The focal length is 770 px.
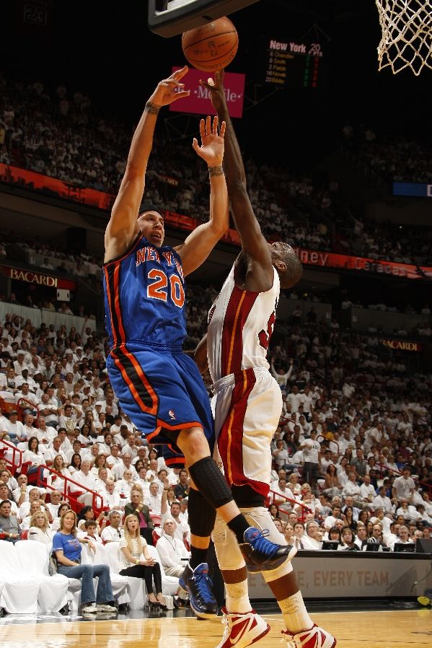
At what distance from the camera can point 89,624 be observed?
25.1ft

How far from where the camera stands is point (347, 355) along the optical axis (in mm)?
26906

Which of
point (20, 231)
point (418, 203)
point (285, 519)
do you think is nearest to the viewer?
point (285, 519)

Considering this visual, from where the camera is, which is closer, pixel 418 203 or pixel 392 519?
pixel 392 519

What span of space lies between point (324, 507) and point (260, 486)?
36.5ft

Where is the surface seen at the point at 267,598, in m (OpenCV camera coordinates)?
(0.68, 3.59, 10.12)

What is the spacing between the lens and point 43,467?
12.0 meters

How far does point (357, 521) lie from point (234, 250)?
1443 centimetres

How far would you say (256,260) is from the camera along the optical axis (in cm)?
441

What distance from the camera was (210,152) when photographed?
465 cm

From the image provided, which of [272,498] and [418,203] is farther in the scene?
[418,203]

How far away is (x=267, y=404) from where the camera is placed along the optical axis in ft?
14.4

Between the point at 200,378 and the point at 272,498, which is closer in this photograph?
the point at 200,378

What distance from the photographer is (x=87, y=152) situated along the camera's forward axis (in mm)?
25578

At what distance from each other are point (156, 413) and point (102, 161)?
74.8ft

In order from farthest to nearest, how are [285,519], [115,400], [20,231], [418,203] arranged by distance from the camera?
[418,203], [20,231], [115,400], [285,519]

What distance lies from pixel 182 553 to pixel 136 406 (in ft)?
25.2

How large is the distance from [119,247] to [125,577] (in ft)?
22.2

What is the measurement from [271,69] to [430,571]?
61.9ft

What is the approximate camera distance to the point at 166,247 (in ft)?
14.8

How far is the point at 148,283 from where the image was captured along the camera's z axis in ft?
14.0

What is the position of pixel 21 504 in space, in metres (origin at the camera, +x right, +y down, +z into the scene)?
(-2.67, 2.48, 10.66)

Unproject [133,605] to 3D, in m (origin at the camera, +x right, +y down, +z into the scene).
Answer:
(-1.05, 3.59, 9.88)
